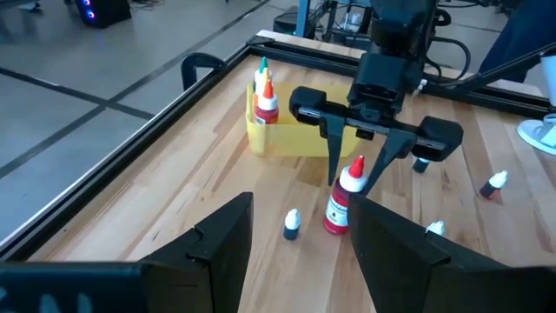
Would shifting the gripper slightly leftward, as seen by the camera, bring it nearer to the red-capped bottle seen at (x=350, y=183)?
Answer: no
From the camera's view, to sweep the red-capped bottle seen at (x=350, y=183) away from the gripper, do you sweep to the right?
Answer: yes
